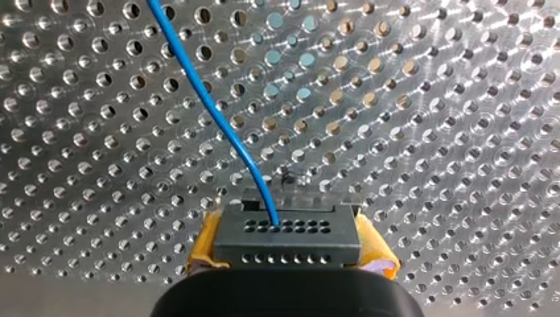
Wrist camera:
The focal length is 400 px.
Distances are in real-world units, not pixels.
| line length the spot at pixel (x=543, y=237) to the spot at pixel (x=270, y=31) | 233 mm |
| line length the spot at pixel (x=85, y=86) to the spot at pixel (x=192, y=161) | 78 mm |
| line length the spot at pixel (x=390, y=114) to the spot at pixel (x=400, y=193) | 57 mm |
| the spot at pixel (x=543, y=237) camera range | 278 mm |
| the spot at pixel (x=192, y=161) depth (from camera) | 265 mm |
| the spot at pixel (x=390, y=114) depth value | 244 mm |
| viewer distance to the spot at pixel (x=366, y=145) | 253 mm |
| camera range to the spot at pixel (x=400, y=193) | 267 mm |
